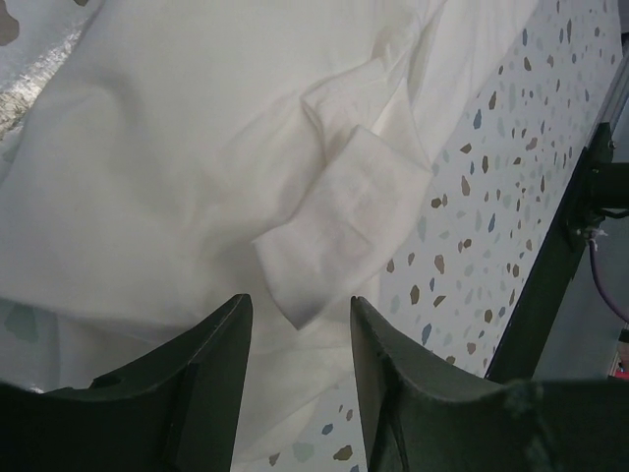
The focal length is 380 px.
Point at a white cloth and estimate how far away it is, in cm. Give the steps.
Pixel: (201, 130)
Edge pixels: (60, 70), (401, 242)
Apparent size = √((401 − 60)² + (242 − 70)²) = 382 px
Physical size ≈ 14.9 cm
Distance from the camera = focal length × physical size ÷ apparent size = 380 × 14.9 ÷ 382 = 14.8 cm
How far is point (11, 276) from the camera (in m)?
0.115
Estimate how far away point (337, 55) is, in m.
0.188
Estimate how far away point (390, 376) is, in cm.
7.5
